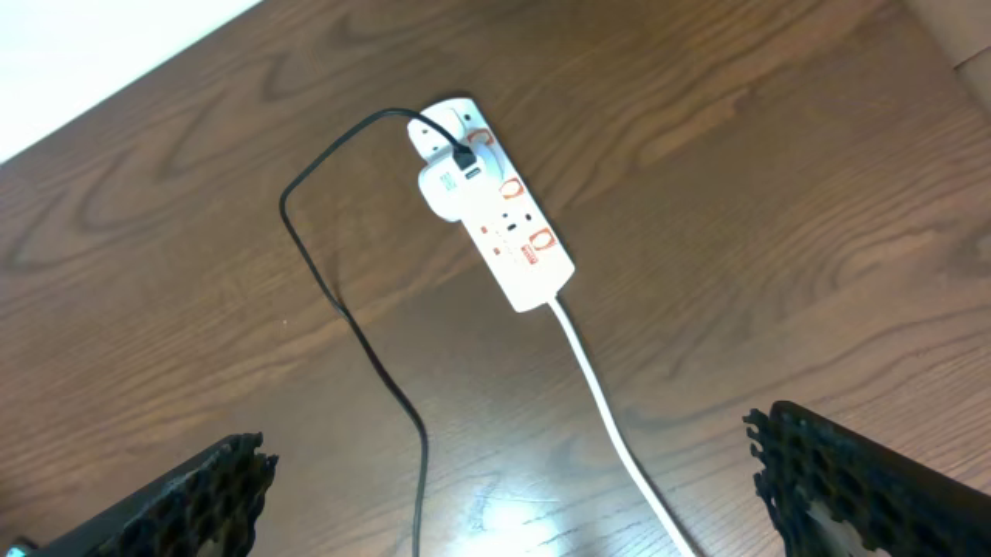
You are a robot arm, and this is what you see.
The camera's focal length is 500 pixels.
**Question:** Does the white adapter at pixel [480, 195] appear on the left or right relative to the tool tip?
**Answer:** Looks like left.

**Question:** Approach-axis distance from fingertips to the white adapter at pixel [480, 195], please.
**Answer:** Approximately 13.5 inches.

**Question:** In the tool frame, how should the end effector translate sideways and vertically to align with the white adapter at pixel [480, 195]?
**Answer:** You'd move 0.4 inches left and 1.7 inches down.

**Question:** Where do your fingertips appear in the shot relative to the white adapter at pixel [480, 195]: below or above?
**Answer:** The fingertips appear below the white adapter at pixel [480, 195] in the shot.

